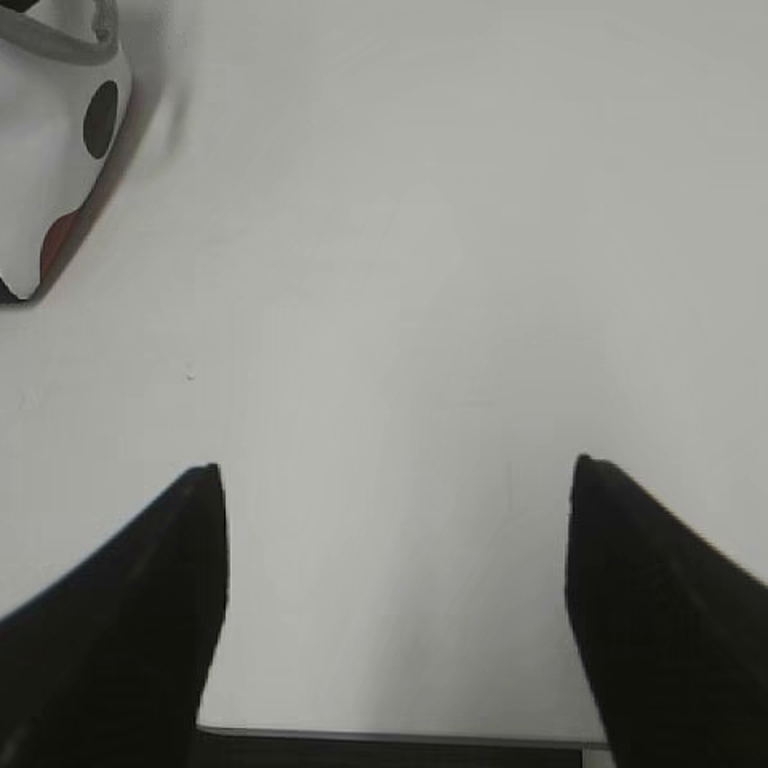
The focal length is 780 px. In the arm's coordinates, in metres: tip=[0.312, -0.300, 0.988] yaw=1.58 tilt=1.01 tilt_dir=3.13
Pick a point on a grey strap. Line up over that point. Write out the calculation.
Grey strap: pixel (21, 31)
Spot straight below the gripper: (370, 736)
Offset right in the picture ≈ -0.177 m
Offset up in the picture ≈ 0.309 m
Picture right, in the arm's axes = (cos(yaw), sin(yaw)) = (cos(1.58), sin(1.58)) = (-0.009, 1.000)
Picture up, in the arm's axes = (-sin(yaw), cos(yaw)) = (-1.000, -0.009)
Move = offset right × picture right + offset up × picture up = -0.177 × (-0.009, 1.000) + 0.309 × (-1.000, -0.009) = (-0.307, -0.180) m
New position = tip + move = (0.312, -0.300) + (-0.307, -0.180) = (0.005, -0.480) m
Distance to move = √((-0.307)² + (-0.180)²) = 0.356 m
Lined up to begin with (within 0.02 m)? 0.356 ≥ 0.02, so no
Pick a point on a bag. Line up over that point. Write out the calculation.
Bag: pixel (7, 108)
Spot straight below the gripper: (370, 736)
Offset right in the picture ≈ -0.197 m
Offset up in the picture ≈ 0.301 m
Picture right, in the arm's axes = (cos(yaw), sin(yaw)) = (cos(1.58), sin(1.58)) = (-0.009, 1.000)
Picture up, in the arm's axes = (-sin(yaw), cos(yaw)) = (-1.000, -0.009)
Move = offset right × picture right + offset up × picture up = -0.197 × (-0.009, 1.000) + 0.301 × (-1.000, -0.009) = (-0.299, -0.200) m
New position = tip + move = (0.312, -0.300) + (-0.299, -0.200) = (0.013, -0.500) m
Distance to move = √((-0.299)² + (-0.200)²) = 0.360 m
Lined up to begin with (within 0.02 m)? 0.360 ≥ 0.02, so no
